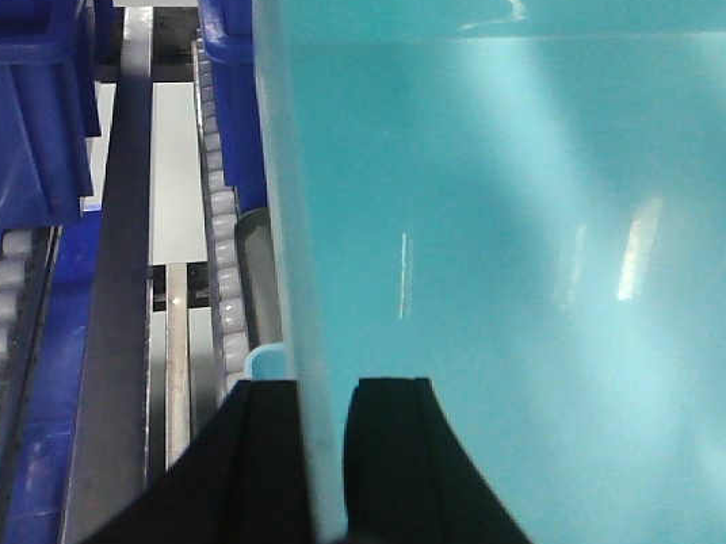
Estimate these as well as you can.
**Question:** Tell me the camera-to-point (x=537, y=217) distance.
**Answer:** About 22.1 centimeters from the camera.

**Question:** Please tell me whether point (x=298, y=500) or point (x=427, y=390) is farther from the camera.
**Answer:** The farther one is point (x=427, y=390).

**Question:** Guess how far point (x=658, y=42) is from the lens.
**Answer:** Somewhere near 23.8 centimeters.

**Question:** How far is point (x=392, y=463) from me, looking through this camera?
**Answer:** 9.1 centimeters, roughly.

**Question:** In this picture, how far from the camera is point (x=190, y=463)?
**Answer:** 8.9 centimeters or so.

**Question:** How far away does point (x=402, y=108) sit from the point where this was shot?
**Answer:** About 22.7 centimeters from the camera.

